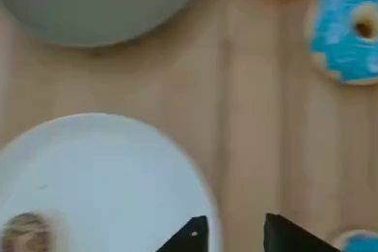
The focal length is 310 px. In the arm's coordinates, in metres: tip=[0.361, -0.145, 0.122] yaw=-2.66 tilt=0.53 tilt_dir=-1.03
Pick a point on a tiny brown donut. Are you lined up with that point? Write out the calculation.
Tiny brown donut: pixel (27, 244)
Going straight down, the gripper lands at: (224, 224)
Offset right in the image: about -0.146 m
Offset up in the image: about -0.014 m
Image right, in the arm's axes = (cos(yaw), sin(yaw)) = (cos(-2.66), sin(-2.66)) = (-0.886, -0.463)
Image up, in the arm's axes = (-sin(yaw), cos(yaw)) = (0.463, -0.886)
Move = offset right * image right + offset up * image up = -0.146 * (-0.886, -0.463) + (-0.014) * (0.463, -0.886) = (0.123, 0.080) m
New position = tip + move = (0.361, -0.145) + (0.123, 0.080) = (0.484, -0.065) m
Length of the move = sqrt(0.123^2 + 0.080^2) = 0.147 m
Lined up (within 0.02 m)? 0.147 >= 0.02, so no
